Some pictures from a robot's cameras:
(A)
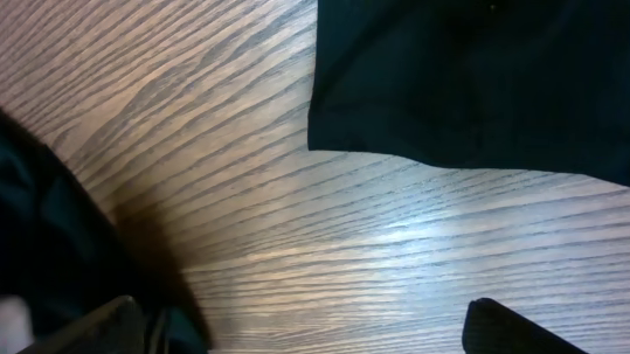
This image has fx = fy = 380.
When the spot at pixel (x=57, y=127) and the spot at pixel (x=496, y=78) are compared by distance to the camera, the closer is the spot at pixel (x=496, y=78).
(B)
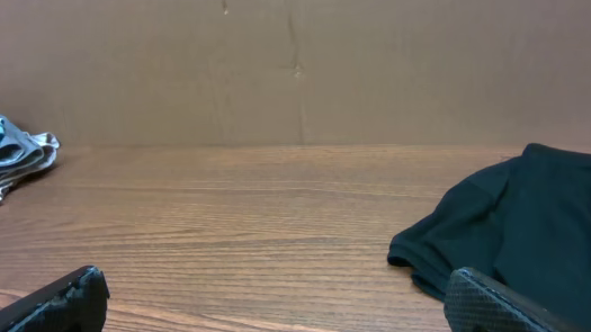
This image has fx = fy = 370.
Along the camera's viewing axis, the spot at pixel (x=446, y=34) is 52.3 centimeters out.
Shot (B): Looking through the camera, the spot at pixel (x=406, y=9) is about 51.6 centimeters away.
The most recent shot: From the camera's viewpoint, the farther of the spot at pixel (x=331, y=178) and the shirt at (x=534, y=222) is the spot at pixel (x=331, y=178).
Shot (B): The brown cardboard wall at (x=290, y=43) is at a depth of 56.5 centimeters.
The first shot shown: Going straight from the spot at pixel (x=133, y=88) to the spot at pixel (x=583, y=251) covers 23.8 centimeters.
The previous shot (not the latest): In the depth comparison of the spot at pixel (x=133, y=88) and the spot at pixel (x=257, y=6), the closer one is the spot at pixel (x=257, y=6).
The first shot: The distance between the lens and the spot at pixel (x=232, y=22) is 16.6 centimeters.
